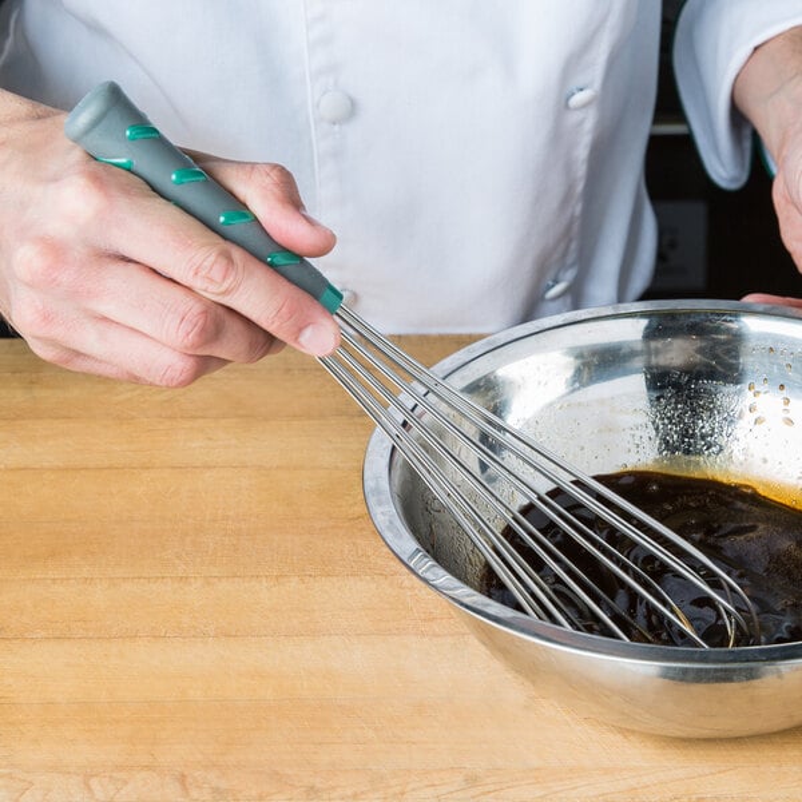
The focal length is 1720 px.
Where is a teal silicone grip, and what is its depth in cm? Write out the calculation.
Pixel: (182, 181)
Edge pixels: (80, 103), (340, 304)
Size in the image = sqrt((340 - 80)^2 + (304 - 103)^2) = 329 px
True size: about 12.0 cm
Depth = focal length * true size / size in the image = 1720 * 12.0 / 329 = 62.7 cm
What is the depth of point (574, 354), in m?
0.778
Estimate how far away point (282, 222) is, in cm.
64.3
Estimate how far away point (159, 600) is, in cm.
73.7
